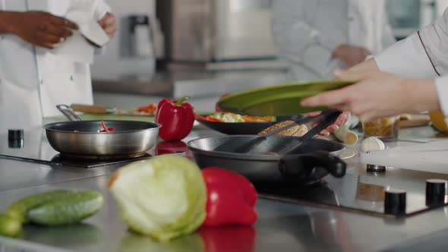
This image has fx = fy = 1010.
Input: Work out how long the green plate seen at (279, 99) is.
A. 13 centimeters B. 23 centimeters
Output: B
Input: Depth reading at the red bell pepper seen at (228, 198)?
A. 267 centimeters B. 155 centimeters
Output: B
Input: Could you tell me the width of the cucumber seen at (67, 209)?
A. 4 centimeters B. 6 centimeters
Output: A
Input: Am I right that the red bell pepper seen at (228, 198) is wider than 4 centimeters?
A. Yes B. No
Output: A
